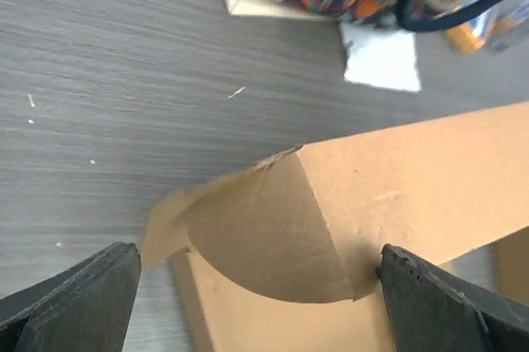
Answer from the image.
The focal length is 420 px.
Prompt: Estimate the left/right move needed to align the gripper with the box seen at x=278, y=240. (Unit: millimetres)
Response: Right by 7 mm.

